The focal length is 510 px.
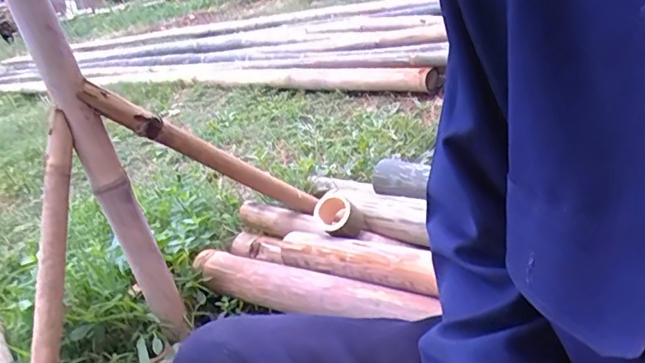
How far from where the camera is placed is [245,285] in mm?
938

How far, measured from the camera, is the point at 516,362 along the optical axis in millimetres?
296

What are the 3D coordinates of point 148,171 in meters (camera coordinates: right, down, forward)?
(-0.533, -0.031, 1.568)

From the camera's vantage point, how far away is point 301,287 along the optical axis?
2.833 ft

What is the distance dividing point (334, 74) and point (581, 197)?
1567 mm

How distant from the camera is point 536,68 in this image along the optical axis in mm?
241

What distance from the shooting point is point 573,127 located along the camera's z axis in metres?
0.234

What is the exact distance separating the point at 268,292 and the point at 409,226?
0.906 ft

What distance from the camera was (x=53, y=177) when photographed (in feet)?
2.469

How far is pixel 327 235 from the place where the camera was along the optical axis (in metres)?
0.925

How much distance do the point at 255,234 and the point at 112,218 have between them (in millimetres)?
358

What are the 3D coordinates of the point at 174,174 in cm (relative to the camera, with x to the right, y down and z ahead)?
(-42.0, -1.9, 145.0)

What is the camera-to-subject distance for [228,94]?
1918 mm

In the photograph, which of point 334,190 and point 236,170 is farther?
point 334,190

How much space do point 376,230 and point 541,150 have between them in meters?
0.681

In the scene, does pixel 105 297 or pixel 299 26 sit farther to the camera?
pixel 299 26

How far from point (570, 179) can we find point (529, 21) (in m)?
0.075

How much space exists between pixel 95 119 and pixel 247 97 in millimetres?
1145

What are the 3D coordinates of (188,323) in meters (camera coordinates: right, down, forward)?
(-0.236, 0.250, 0.900)

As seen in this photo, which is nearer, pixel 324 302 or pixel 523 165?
pixel 523 165

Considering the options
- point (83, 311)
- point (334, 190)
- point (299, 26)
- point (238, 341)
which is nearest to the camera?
point (238, 341)

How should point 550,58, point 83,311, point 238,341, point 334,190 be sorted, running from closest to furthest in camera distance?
point 550,58
point 238,341
point 83,311
point 334,190

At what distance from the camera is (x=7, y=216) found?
1474 mm
